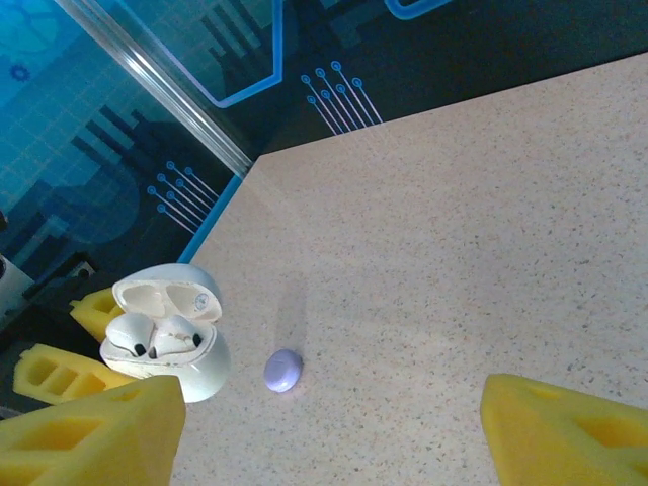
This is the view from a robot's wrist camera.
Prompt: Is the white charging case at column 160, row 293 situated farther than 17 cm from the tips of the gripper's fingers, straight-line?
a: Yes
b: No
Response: b

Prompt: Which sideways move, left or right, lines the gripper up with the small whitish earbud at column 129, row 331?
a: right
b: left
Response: b

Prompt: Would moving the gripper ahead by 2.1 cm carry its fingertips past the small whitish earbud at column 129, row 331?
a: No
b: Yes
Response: a

